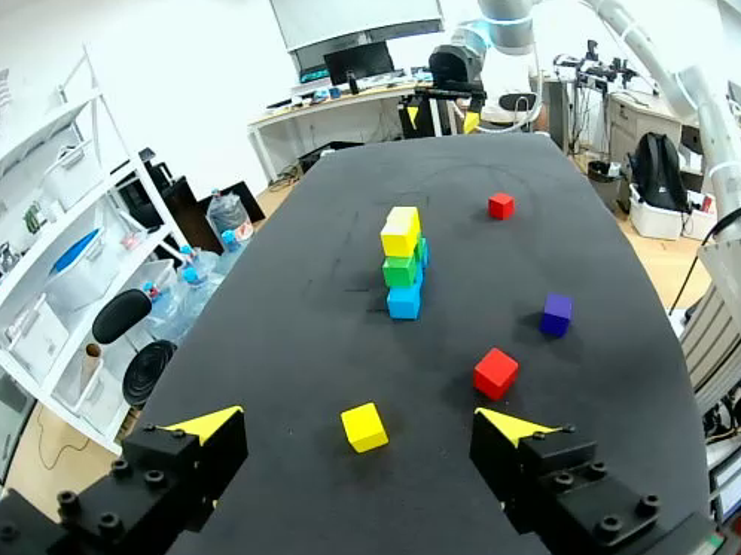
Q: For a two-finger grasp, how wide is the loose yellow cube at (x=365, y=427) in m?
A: 0.032
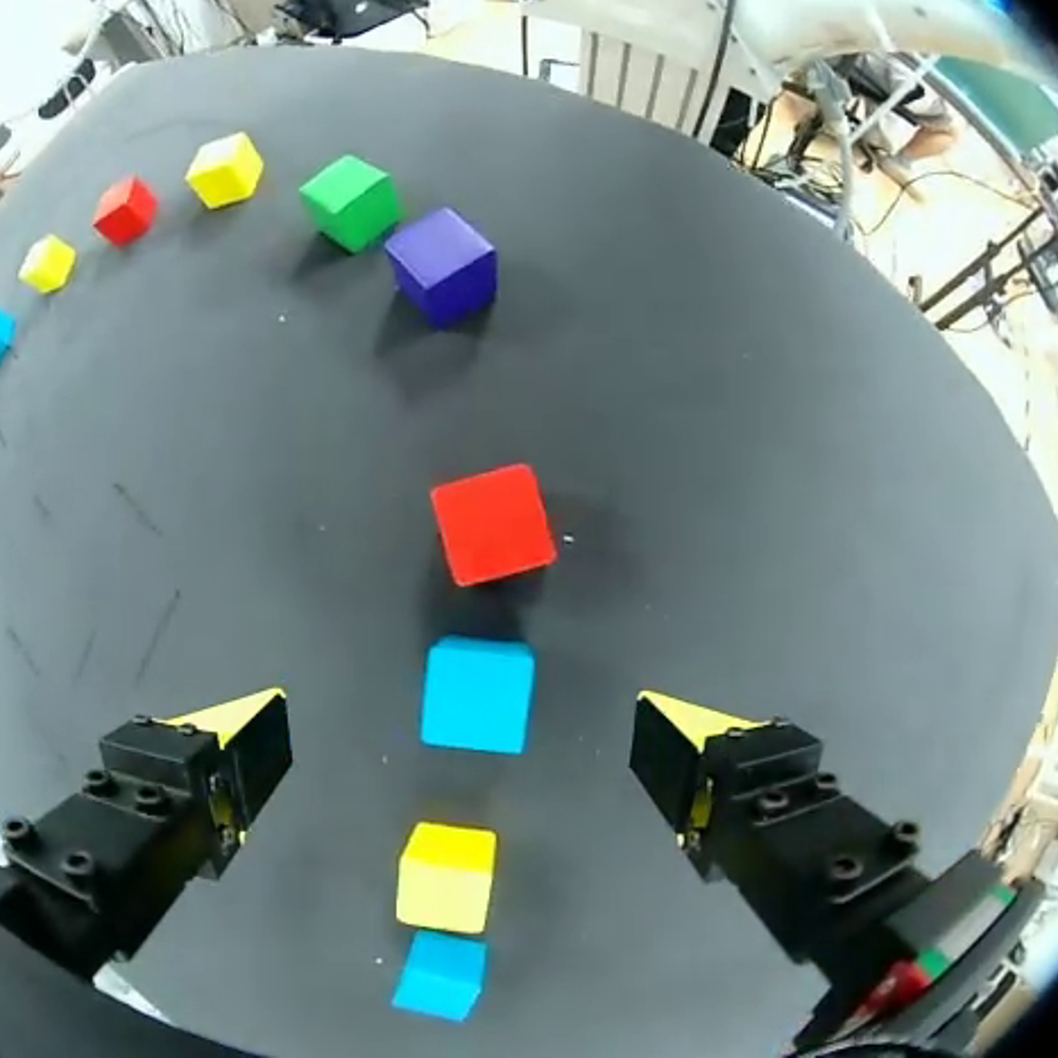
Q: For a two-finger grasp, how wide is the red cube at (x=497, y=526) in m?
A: 0.030
